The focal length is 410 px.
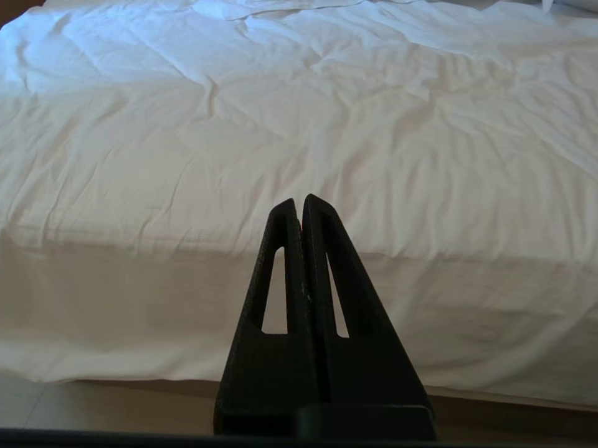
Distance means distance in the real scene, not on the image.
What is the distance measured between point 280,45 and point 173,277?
473 millimetres

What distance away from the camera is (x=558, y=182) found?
0.43 meters

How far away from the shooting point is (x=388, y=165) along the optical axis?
0.44m

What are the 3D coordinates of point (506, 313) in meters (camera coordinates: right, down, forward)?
(0.212, 0.092, 0.429)

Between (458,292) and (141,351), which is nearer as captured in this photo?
(458,292)

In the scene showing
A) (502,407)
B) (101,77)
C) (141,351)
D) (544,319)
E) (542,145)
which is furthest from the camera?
(502,407)

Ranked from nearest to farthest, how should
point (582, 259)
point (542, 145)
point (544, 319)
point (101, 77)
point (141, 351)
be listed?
point (582, 259) < point (544, 319) < point (542, 145) < point (141, 351) < point (101, 77)

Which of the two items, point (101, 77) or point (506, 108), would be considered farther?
point (101, 77)

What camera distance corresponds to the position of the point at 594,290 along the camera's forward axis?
405mm

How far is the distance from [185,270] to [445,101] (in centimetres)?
40.4

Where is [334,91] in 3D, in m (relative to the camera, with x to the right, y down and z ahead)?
(0.048, -0.187, 0.574)

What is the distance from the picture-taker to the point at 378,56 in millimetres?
664

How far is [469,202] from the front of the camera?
1.369 ft

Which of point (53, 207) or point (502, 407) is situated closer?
point (53, 207)

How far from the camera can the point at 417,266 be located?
405 mm

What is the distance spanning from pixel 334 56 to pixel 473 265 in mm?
422

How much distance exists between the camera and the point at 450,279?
16.24 inches

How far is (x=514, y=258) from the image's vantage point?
40.1cm

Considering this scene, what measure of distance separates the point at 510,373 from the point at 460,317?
0.401ft

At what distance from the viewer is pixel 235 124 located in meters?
0.51

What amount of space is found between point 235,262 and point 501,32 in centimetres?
66.3

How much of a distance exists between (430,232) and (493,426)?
2.008ft

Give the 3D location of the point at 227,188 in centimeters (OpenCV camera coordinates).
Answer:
(-7.8, -3.8, 42.5)
